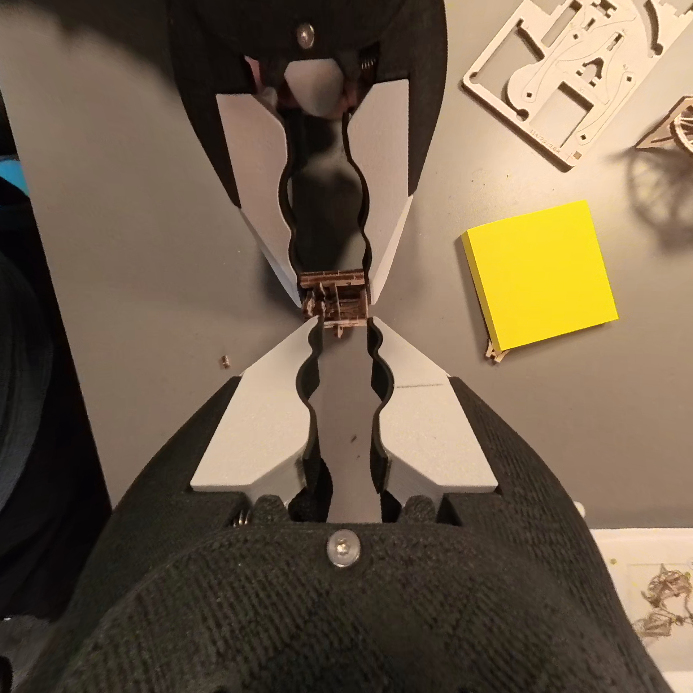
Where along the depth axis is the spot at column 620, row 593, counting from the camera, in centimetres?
17.5cm.
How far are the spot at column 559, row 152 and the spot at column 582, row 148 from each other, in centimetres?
1.4cm.
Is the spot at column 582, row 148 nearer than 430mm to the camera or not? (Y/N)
Y.
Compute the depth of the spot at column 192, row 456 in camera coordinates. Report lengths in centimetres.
7.0cm.
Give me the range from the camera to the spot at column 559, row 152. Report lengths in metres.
0.183m.
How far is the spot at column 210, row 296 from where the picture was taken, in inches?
7.3in.
